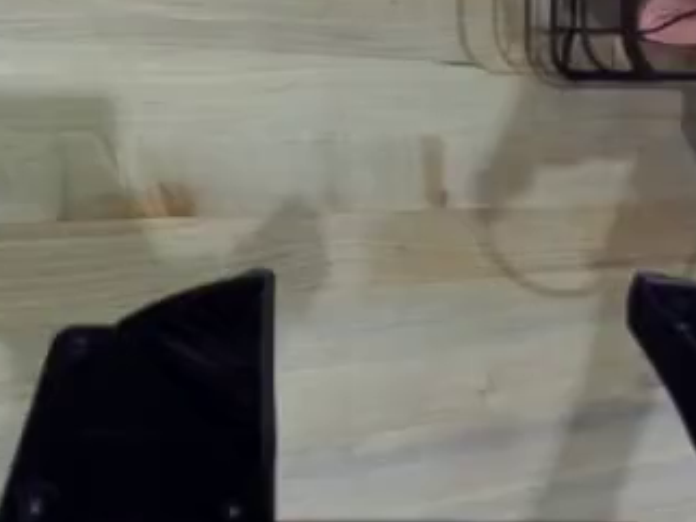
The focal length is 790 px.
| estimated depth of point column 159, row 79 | 41.2 cm |
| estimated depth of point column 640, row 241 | 58.8 cm |
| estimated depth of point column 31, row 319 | 38.8 cm |
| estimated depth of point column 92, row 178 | 39.8 cm |
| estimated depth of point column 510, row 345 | 53.7 cm |
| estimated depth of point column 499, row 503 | 54.0 cm |
